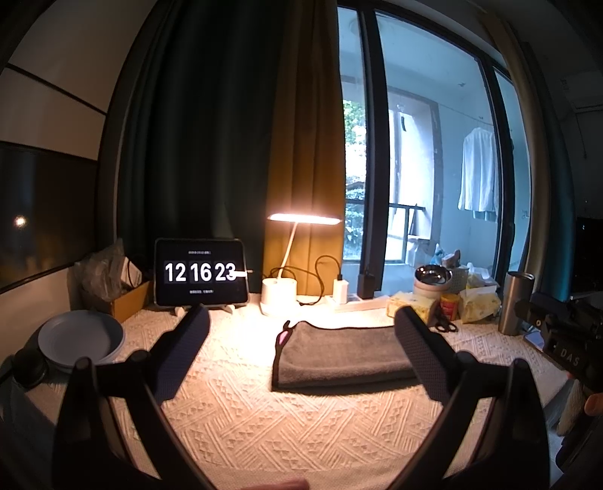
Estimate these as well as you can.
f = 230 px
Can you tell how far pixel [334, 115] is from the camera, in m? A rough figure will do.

0.56m

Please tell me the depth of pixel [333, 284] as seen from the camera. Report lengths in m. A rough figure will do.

0.67m

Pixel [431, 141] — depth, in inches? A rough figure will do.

81in

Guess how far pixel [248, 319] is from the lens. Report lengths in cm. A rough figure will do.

52cm

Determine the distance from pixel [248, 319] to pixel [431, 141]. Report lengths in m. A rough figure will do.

2.57m

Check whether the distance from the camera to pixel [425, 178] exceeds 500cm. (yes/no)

No

